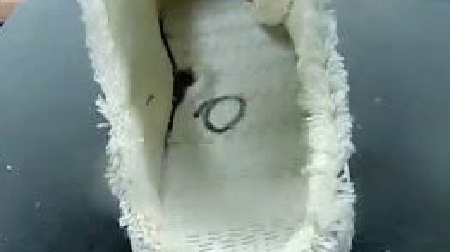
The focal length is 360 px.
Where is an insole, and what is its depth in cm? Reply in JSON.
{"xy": [237, 148], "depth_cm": 14.6}
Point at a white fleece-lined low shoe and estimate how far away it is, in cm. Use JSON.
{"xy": [179, 79], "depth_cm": 16.7}
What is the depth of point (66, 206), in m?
0.14
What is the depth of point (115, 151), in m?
0.09
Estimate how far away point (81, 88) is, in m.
0.20
